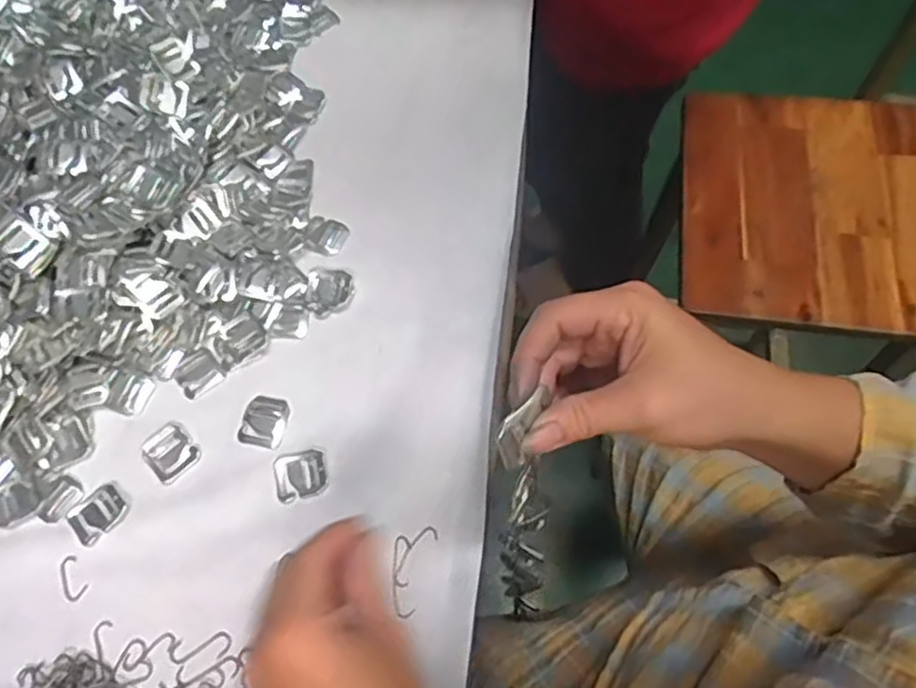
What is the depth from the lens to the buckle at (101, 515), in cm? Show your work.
Edges: (74, 533), (123, 492)
Actual span across the line of sight: about 4.3 cm
Span in the image = sqrt((123 - 74)^2 + (533 - 492)^2) = 64 px
Focal length: about 690 px
Distance from the camera = focal length * actual span / span in the image = 690 * 4.3 / 64 = 46.4 cm
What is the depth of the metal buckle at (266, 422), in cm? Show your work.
Edges: (271, 396), (256, 447)
Actual span across the line of sight: about 3.7 cm
Span in the image = sqrt((271 - 256)^2 + (447 - 396)^2) = 53 px
Distance from the camera = focal length * actual span / span in the image = 690 * 3.7 / 53 = 48.2 cm
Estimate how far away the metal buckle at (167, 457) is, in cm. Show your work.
Edges: (150, 468), (191, 436)
Actual span across the line of sight: about 3.6 cm
Span in the image = sqrt((191 - 150)^2 + (468 - 436)^2) = 52 px
Distance from the camera = focal length * actual span / span in the image = 690 * 3.6 / 52 = 47.8 cm
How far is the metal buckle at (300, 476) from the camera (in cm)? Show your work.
Edges: (274, 481), (327, 470)
Actual span across the line of sight: about 3.7 cm
Span in the image = sqrt((327 - 274)^2 + (481 - 470)^2) = 54 px
Distance from the camera = focal length * actual span / span in the image = 690 * 3.7 / 54 = 47.3 cm
